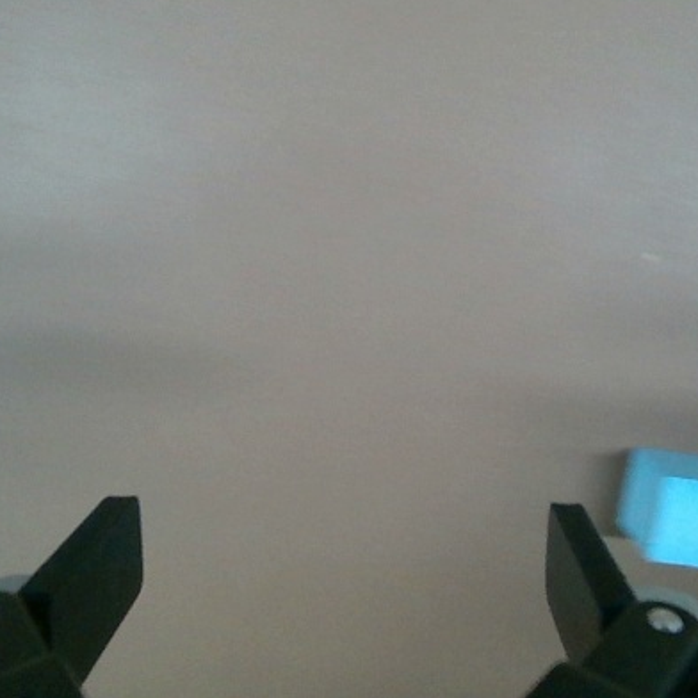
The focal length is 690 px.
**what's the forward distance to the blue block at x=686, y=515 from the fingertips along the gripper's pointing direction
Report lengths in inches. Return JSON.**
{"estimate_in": 10.9}

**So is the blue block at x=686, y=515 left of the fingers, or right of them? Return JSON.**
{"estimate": "right"}

